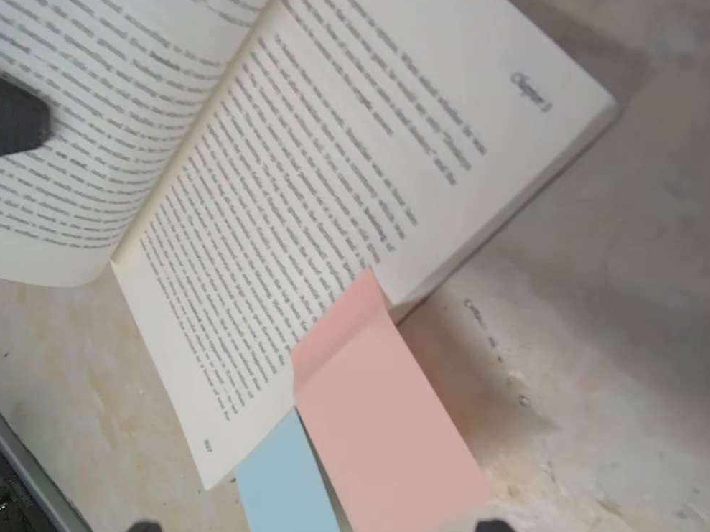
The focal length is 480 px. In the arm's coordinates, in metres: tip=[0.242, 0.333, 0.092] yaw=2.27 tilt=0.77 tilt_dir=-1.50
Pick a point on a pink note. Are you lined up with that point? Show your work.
Pink note: at (388, 431)
Spot straight below the gripper: (445, 425)
Gap right in the picture ≈ -0.019 m
Gap up in the picture ≈ -0.005 m
Picture right, in the arm's axes = (cos(yaw), sin(yaw)) = (cos(2.27), sin(2.27)) = (-0.644, 0.765)
Picture up, in the arm's axes = (-sin(yaw), cos(yaw)) = (-0.765, -0.644)
Move = gap right × picture right + gap up × picture up = -0.019 × (-0.644, 0.765) + (-0.005) × (-0.765, -0.644) = (0.016, -0.011) m
Goal = tip + move = (0.242, 0.333) + (0.016, -0.011) = (0.258, 0.322) m
Length of the move = √(0.016² + (-0.011)²) = 0.019 m
Lined up (within 0.02 m)? 0.019 < 0.02, so yes
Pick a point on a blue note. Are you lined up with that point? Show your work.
Blue note: at (296, 519)
Spot straight below the gripper: (445, 425)
Gap right in the picture ≈ -0.064 m
Gap up in the picture ≈ -0.053 m
Picture right, in the arm's axes = (cos(yaw), sin(yaw)) = (cos(2.27), sin(2.27)) = (-0.644, 0.765)
Picture up, in the arm's axes = (-sin(yaw), cos(yaw)) = (-0.765, -0.644)
Move = gap right × picture right + gap up × picture up = -0.064 × (-0.644, 0.765) + (-0.053) × (-0.765, -0.644) = (0.082, -0.015) m
Goal = tip + move = (0.242, 0.333) + (0.082, -0.015) = (0.324, 0.318) m
Length of the move = √(0.082² + (-0.015)²) = 0.083 m
Lined up (within 0.02 m)? 0.083 ≥ 0.02, so no
